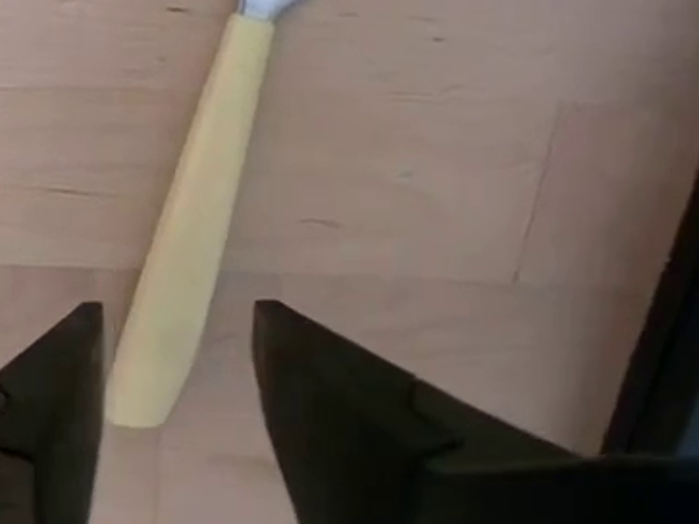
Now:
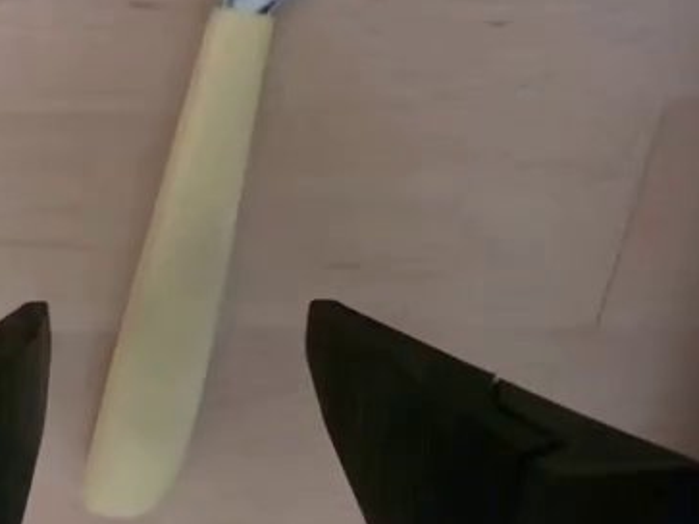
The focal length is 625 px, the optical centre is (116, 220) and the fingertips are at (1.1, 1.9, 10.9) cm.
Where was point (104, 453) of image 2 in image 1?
[124, 370]
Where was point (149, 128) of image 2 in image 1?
[175, 104]
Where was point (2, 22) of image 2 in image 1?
[70, 16]
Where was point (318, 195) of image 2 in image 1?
[303, 165]
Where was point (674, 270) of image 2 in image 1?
[572, 238]
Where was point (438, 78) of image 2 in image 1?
[395, 78]
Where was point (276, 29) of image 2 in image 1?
[276, 34]
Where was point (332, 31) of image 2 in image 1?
[317, 35]
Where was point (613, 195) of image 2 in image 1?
[523, 178]
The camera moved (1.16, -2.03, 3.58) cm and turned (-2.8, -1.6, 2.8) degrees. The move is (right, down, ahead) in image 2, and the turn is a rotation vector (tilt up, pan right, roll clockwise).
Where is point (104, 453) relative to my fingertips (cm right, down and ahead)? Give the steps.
In image 1: (124, 370)
Lens distortion: small
Corrected for the turn = (124, 370) rotated by (2.8, 1.6, -2.8) degrees = (148, 337)
Parallax in y = 337 − 453 = -116 px
Pixels from centre = 337 − 220 = 117 px
Depth = (focal length × move down − pixels from centre × move ahead) ÷ parallax = (625 × (-2.03) − 117 × 3.58) ÷ (-116) = (-1268.75 − 418.86) ÷ (-116) = -1687.61 ÷ (-116) = 14.5 cm
Right of the camera = (x − centre x) × depth ÷ focal length = (104 − 116) × 14.5 ÷ 625 = -0.3 cm
Down from the camera = (y − centre y) × depth ÷ focal length = (453 − 220) × 14.5 ÷ 625 = 5.4 cm
Offset = (right, down, depth) − fingertips = (-0.3, 5.4, 14.5) − (1.1, 1.9, 10.9) = (-1.4, 3.5, 3.6) cm
Between the fingers? no
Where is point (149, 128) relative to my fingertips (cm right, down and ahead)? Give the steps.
In image 1: (175, 104)
Lens distortion: small
Corrected for the turn = (175, 104) rotated by (2.8, 1.6, -2.8) degrees = (187, 68)
Parallax in y = 68 − 128 = -60 px
Pixels from centre = 68 − 220 = -152 px
Depth = (focal length × move down − pixels from centre × move ahead) ÷ parallax = (625 × (-2.03) − (-152) × 3.58) ÷ (-60) = (-1268.75 − (-544.16)) ÷ (-60) = -724.59 ÷ (-60) = 12.1 cm
Right of the camera = (x − centre x) × depth ÷ focal length = (149 − 116) × 12.1 ÷ 625 = 0.6 cm
Down from the camera = (y − centre y) × depth ÷ focal length = (128 − 220) × 12.1 ÷ 625 = -1.8 cm
Offset = (right, down, depth) − fingertips = (0.6, -1.8, 12.1) − (1.1, 1.9, 10.9) = (-0.5, -3.7, 1.2) cm
Between the fingers? no
